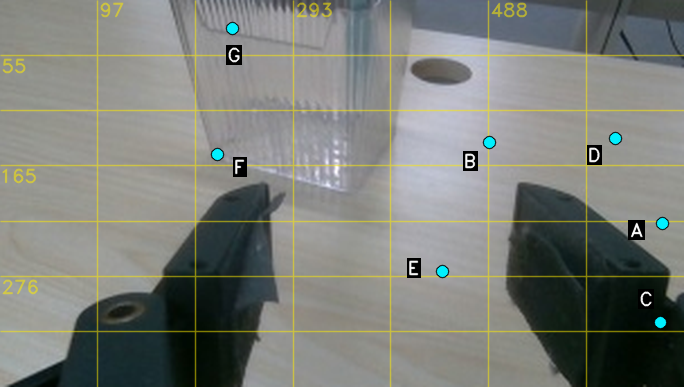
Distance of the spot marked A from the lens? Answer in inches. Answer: 10.2
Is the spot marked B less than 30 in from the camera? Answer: Yes
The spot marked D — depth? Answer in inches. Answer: 12.8
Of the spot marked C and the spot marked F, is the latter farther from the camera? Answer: Yes
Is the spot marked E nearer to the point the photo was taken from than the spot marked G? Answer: Yes
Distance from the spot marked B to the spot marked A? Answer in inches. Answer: 4.3
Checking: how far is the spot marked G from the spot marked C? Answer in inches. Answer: 10.9
